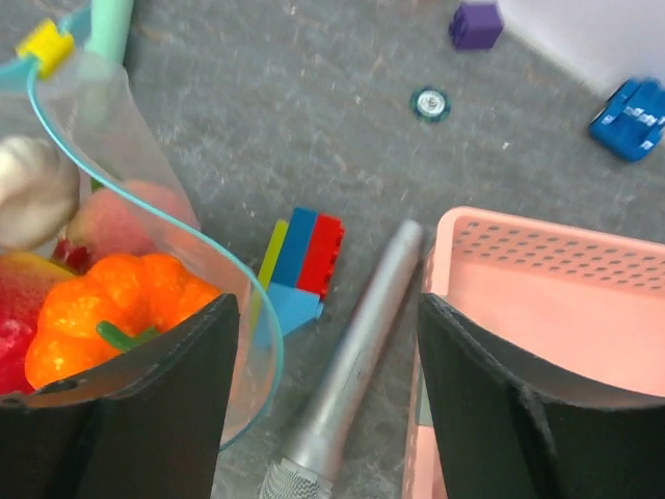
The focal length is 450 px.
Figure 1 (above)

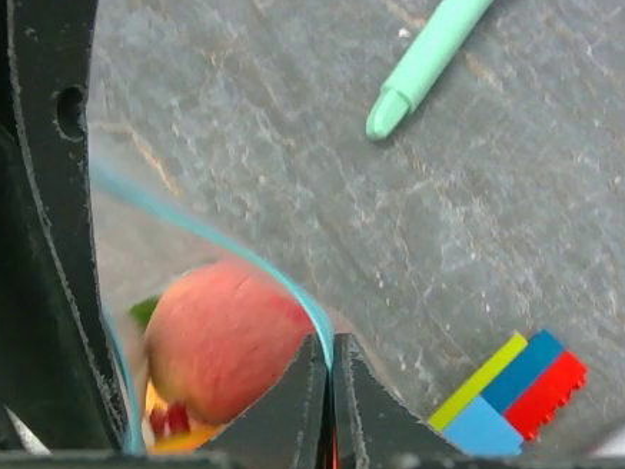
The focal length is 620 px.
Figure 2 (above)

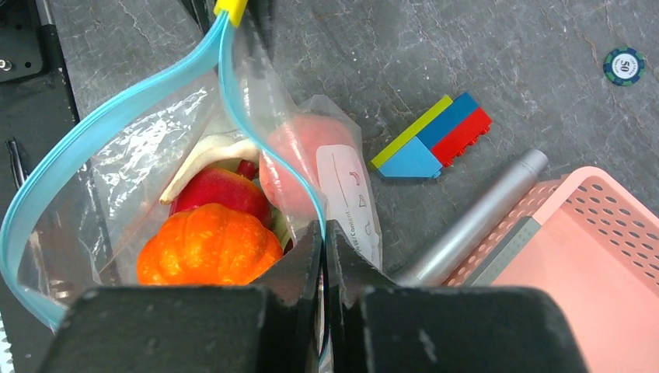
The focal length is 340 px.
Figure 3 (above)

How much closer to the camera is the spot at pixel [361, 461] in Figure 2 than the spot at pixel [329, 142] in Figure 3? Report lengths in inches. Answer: 5.3
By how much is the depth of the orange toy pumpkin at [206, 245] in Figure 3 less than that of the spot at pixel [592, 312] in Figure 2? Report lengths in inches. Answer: 10.2
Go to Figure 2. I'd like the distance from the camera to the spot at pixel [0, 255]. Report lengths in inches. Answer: 4.8
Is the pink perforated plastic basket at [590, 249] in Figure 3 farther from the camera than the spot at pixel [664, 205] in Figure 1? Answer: nope
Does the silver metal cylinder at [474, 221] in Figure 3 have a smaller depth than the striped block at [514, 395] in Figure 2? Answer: yep
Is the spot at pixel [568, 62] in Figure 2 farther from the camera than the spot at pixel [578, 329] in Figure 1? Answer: yep
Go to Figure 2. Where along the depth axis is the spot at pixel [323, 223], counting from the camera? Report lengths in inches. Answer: 18.0
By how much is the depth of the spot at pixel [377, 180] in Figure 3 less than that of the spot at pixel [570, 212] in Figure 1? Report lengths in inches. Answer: 2.8
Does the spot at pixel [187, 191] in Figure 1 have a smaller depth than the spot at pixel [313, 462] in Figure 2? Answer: nope
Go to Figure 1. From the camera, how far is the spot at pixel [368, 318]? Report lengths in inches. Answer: 13.2
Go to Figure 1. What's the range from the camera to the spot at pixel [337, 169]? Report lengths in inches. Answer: 15.8
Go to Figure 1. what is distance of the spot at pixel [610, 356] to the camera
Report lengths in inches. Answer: 14.5
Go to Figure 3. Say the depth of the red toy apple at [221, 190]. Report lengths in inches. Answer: 8.5
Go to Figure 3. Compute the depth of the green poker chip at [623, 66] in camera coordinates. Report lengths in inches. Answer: 13.6
